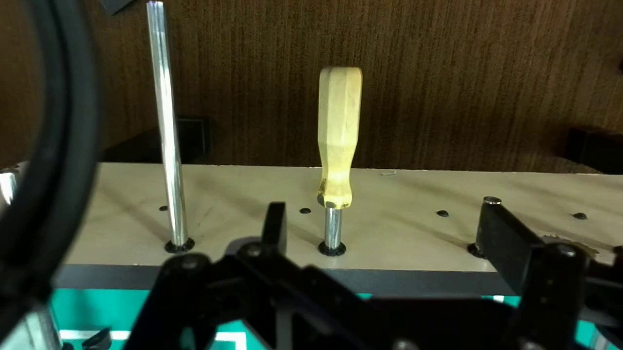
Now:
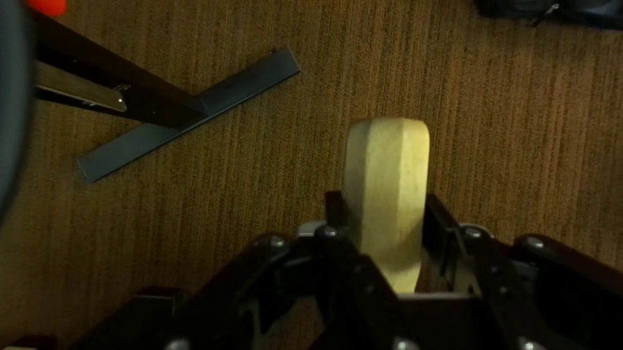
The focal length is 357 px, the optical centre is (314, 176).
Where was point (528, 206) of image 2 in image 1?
[522, 29]
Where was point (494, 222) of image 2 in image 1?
[488, 47]
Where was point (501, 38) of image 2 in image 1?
out of view
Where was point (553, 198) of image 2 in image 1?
[547, 20]
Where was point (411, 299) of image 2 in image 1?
on the gripper
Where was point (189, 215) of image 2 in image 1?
[205, 49]
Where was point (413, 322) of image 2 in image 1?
on the gripper
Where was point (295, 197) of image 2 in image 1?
[301, 27]
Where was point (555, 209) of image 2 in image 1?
[547, 31]
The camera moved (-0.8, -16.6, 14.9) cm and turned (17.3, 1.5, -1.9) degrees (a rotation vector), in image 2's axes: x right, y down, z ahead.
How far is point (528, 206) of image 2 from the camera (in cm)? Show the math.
In image 1: (522, 29)
Lens distortion: small
Without the rotation = (522, 29) rotated by (-17.3, -1.5, 1.9) degrees = (499, 151)
Disparity in y = 151 - 206 = -55 px
Pixels from centre = 151 - 176 = -25 px
Depth = (focal length * move down - pixels from centre * move ahead) / disparity = (357 * (-16.6) - (-25) * 14.9) / (-55) = (-5926.2 - (-372.5)) / (-55) = -5553.7 / (-55) = 101.0 cm
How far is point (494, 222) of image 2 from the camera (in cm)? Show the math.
In image 1: (488, 47)
Lens distortion: small
Without the rotation = (488, 47) rotated by (-17.3, -1.5, 1.9) degrees = (469, 166)
Disparity in y = 166 - 222 = -56 px
Pixels from centre = 166 - 176 = -10 px
Depth = (focal length * move down - pixels from centre * move ahead) / disparity = (357 * (-16.6) - (-10) * 14.9) / (-56) = (-5926.2 - (-149)) / (-56) = -5777.2 / (-56) = 103.2 cm
